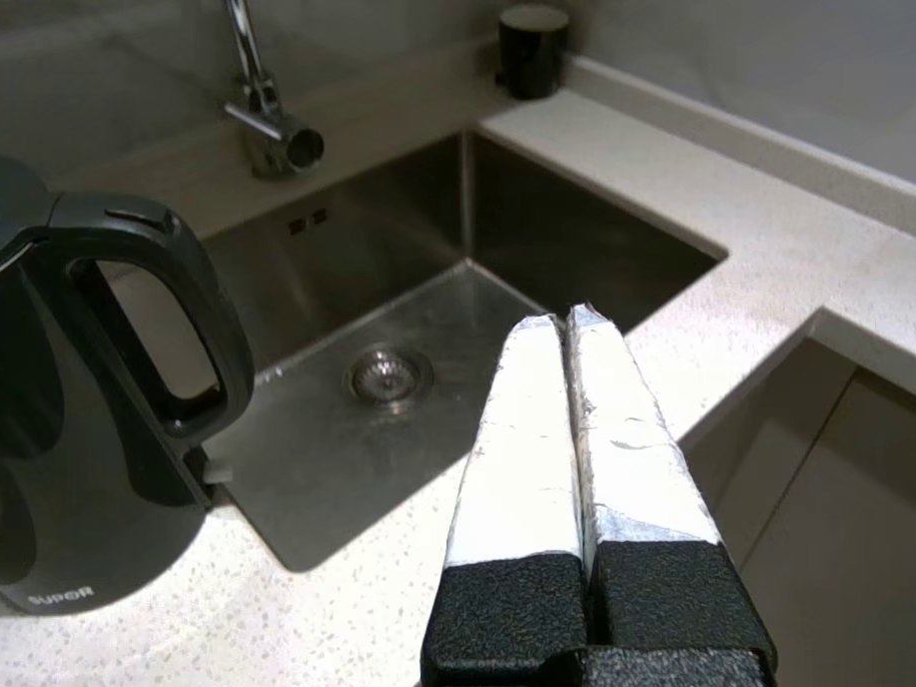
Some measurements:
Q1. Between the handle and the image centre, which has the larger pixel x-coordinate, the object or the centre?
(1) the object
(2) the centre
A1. 2

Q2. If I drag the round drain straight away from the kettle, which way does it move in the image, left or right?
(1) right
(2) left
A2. 1

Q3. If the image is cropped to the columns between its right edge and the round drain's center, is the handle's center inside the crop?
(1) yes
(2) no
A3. 2

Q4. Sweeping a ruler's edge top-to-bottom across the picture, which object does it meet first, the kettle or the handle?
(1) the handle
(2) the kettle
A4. 1

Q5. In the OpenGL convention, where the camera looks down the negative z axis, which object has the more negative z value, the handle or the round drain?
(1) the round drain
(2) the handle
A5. 1

